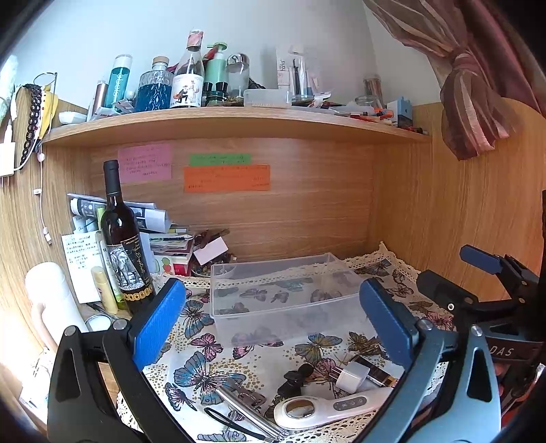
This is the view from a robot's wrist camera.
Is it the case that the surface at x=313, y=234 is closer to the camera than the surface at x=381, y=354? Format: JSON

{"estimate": false}

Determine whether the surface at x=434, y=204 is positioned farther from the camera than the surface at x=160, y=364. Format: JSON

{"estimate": true}

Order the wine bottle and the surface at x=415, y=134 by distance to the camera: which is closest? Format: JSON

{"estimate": "wine bottle"}

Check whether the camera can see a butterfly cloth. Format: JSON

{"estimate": true}

